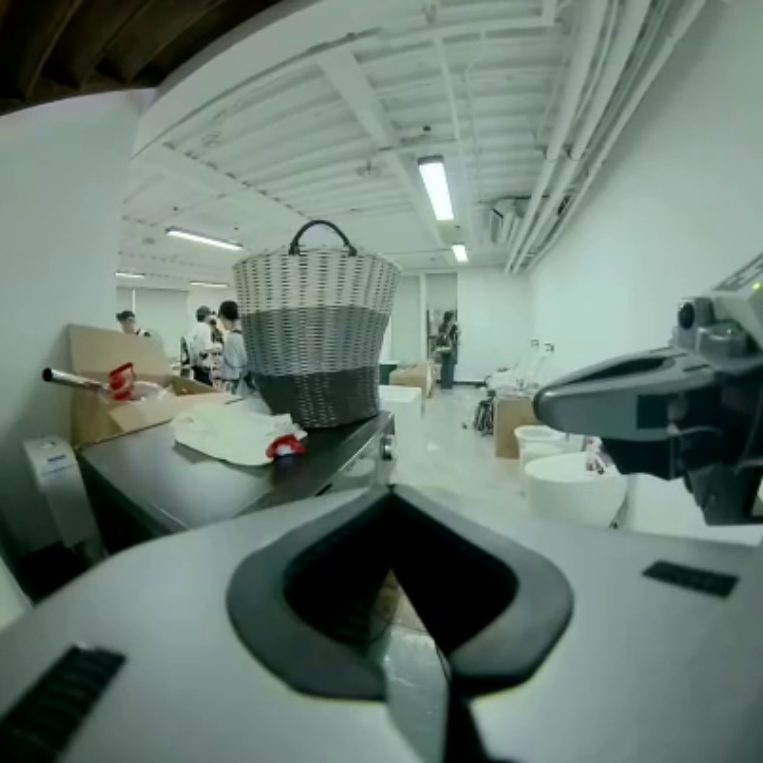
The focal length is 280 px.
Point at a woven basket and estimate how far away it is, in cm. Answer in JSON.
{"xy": [314, 306], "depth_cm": 60.8}
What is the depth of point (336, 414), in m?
0.665
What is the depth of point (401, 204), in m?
3.363
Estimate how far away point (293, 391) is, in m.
0.638
